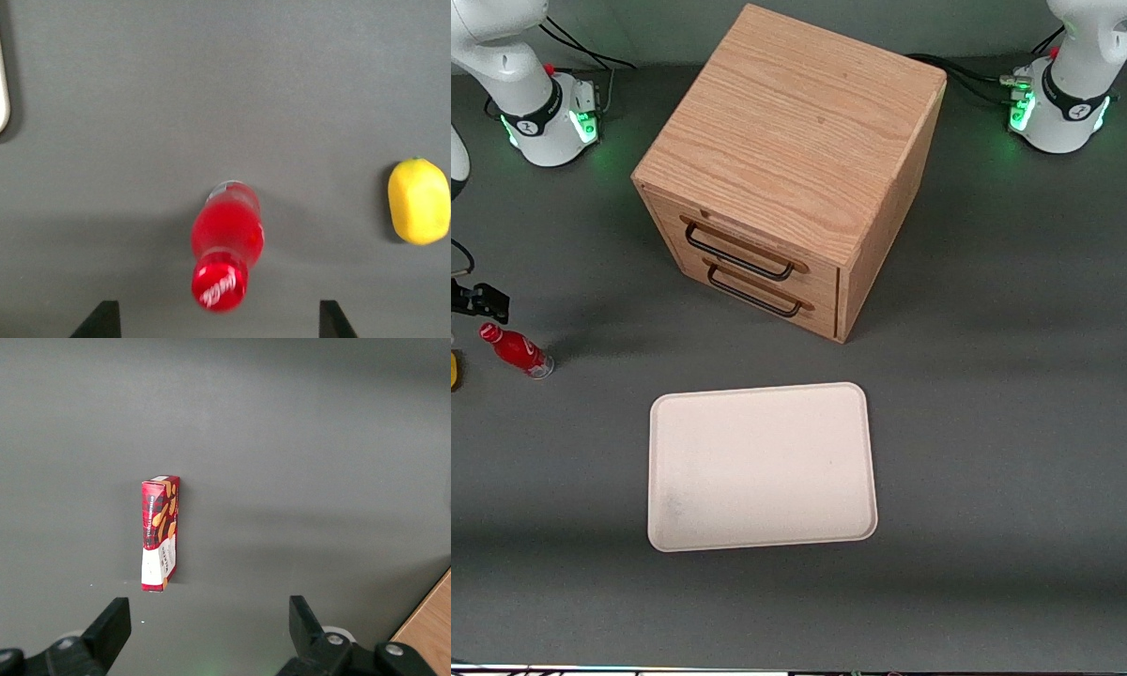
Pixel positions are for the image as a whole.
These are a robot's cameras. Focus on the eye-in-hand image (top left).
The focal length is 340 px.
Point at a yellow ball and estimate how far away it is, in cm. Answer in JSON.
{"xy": [419, 201], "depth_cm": 29.7}
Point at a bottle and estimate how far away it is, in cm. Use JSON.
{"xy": [226, 239], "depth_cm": 19.5}
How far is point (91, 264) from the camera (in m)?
0.359
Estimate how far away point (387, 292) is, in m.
0.360
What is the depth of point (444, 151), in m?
0.334
